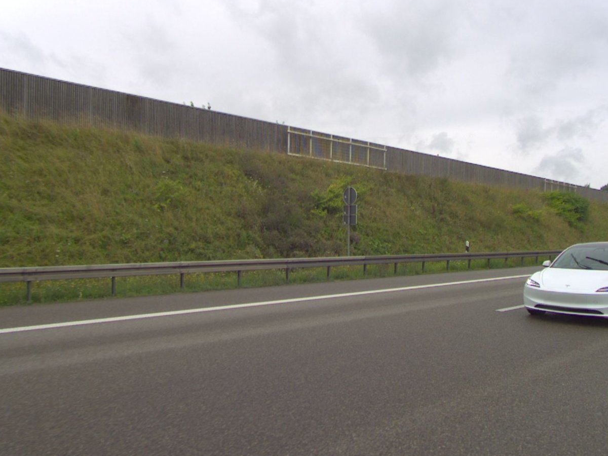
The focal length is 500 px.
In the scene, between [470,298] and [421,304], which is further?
[470,298]

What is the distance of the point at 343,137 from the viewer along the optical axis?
3692 cm

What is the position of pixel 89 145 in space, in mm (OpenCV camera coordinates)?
(-9356, -3460, 21475)

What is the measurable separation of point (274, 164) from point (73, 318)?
69.6 feet

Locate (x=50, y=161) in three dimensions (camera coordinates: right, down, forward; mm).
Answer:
(-9943, -2524, 19171)

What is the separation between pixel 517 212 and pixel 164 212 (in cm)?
3430

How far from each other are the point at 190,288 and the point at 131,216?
18.7ft

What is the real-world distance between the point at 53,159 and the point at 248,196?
8744 mm

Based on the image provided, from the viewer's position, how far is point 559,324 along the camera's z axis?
8.82 m

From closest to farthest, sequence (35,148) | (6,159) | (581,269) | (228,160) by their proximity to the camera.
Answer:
(581,269) → (6,159) → (35,148) → (228,160)

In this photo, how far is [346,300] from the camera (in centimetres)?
1155

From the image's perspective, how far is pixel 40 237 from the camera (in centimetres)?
1548

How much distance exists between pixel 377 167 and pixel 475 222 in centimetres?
786

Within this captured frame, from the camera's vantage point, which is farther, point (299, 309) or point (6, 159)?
point (6, 159)

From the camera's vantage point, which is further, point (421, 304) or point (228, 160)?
point (228, 160)

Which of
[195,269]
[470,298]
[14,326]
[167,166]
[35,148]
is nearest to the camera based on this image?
[14,326]

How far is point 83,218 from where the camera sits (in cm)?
1726

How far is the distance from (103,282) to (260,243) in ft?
29.1

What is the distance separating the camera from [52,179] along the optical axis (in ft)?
59.4

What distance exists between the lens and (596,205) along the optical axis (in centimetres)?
6260

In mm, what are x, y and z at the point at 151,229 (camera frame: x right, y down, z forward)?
(-5639, 38, 18235)

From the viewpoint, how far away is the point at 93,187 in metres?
18.9

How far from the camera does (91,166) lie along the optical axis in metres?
20.2
